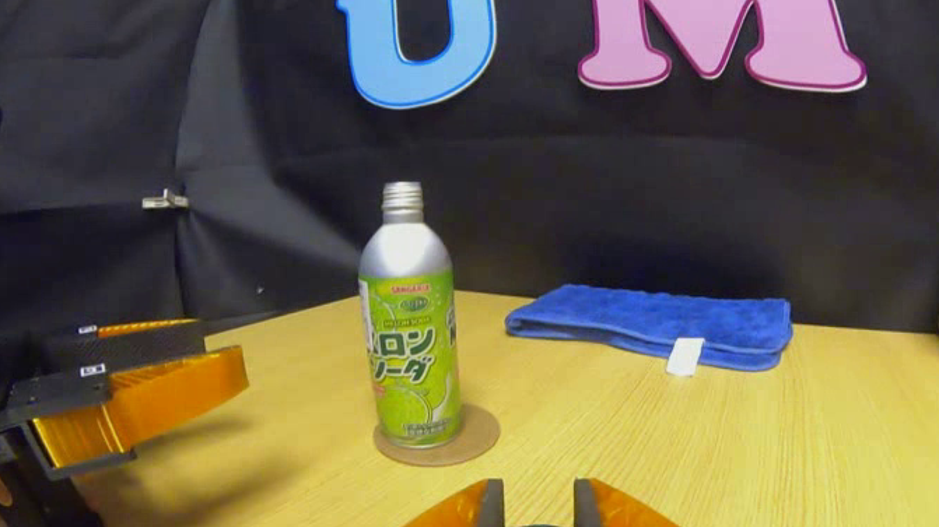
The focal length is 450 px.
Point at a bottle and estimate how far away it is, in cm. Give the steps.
Position in the image: (405, 262)
Edges: (365, 317), (454, 311)
Span in the image = √((454 - 365)² + (317 - 311)²) = 89 px
True span ≈ 6.3 cm
Depth = focal length · true span / span in the image = 450 · 6.3 / 89 = 31.9 cm
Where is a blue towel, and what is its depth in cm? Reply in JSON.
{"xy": [623, 318], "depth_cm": 60.7}
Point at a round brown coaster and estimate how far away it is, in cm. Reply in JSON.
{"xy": [480, 429], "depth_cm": 34.8}
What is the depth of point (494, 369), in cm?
49.1
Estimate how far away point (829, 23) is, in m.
0.384
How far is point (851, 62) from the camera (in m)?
0.398
